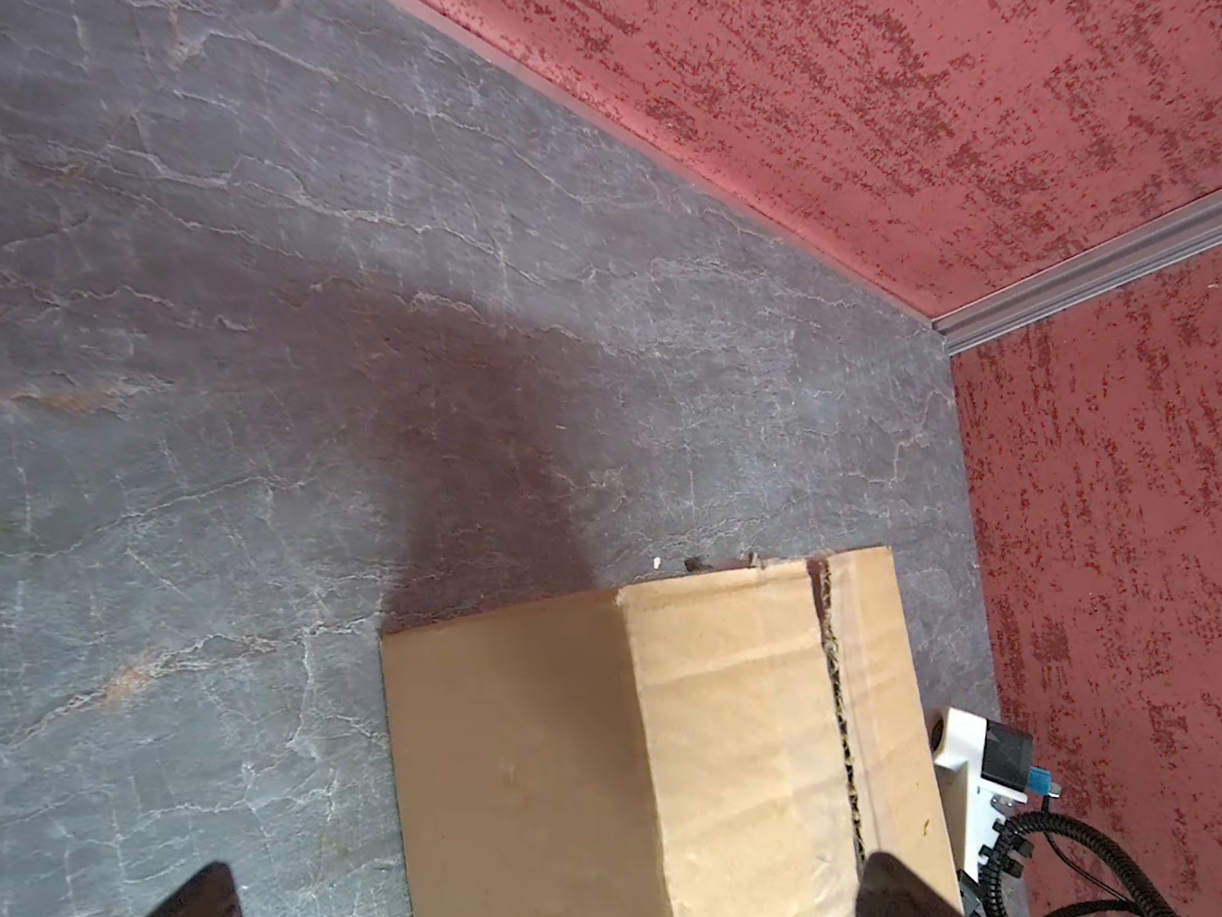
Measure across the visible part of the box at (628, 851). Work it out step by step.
True span ≈ 19.8 cm
Edge pixels: (409, 880), (940, 812)
Apparent span = √((940 - 409)² + (880 - 812)²) = 535 px
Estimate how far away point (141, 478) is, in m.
0.24
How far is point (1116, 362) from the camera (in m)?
0.61
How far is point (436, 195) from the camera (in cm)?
34.1
